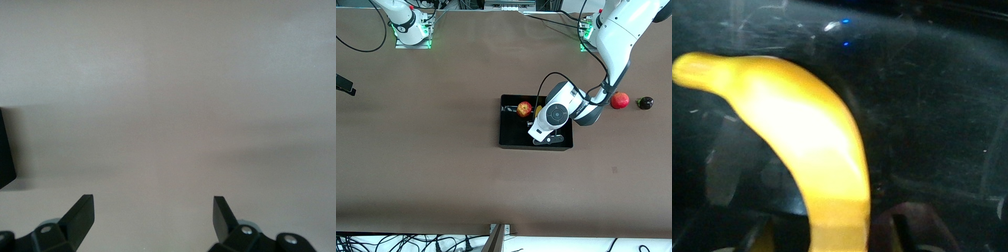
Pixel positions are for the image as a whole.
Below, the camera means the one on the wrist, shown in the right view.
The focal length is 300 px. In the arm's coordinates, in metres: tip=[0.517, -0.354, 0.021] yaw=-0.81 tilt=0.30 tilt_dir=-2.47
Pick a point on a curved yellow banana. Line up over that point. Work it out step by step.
Curved yellow banana: pixel (809, 152)
Spot straight below the gripper: (832, 229)
Gap right in the picture ≈ -0.006 m
Gap up in the picture ≈ 0.054 m
Picture right, in the arm's axes = (cos(yaw), sin(yaw)) = (cos(-0.81), sin(-0.81)) = (0.689, -0.724)
Picture up, in the arm's axes = (-sin(yaw), cos(yaw)) = (0.724, 0.689)
Move = gap right · picture right + gap up · picture up = -0.006 · (0.689, -0.724) + 0.054 · (0.724, 0.689) = (0.035, 0.042) m
Target = tip + move = (0.517, -0.354) + (0.035, 0.042) = (0.552, -0.312) m
Length of the move = √(0.035² + 0.042²) = 0.055 m
Lined up before moving (within 0.02 m)? 0.055 ≥ 0.02, so no
